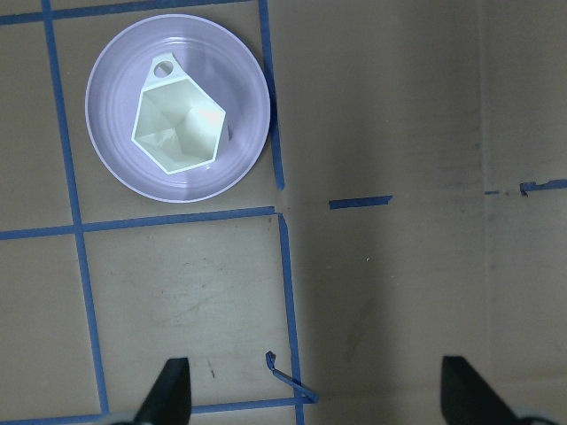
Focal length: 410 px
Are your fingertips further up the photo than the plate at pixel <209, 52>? no
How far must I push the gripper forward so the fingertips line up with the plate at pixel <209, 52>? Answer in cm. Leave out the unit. 31.4
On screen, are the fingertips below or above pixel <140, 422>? above
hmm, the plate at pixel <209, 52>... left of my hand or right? left
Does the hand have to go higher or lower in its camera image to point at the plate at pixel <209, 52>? up
